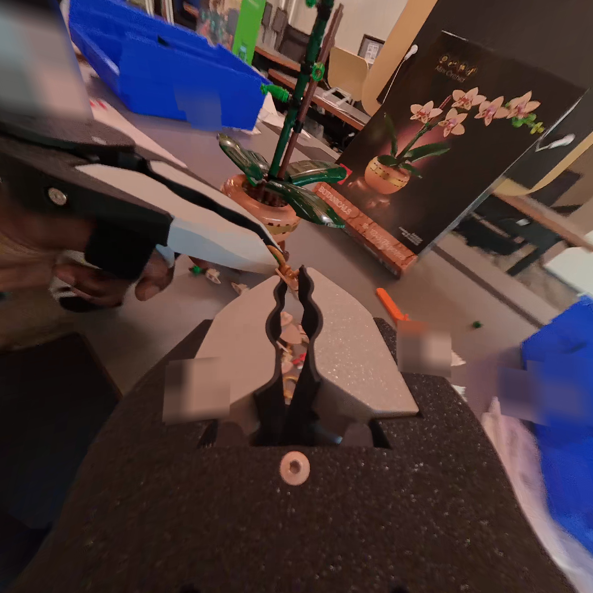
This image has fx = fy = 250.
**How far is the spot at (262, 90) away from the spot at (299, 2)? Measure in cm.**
647.2 centimetres

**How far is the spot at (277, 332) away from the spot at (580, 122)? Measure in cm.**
48.4 centimetres

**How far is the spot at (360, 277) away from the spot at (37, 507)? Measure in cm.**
37.9 centimetres

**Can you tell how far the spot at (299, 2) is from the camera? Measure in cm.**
432.6 centimetres

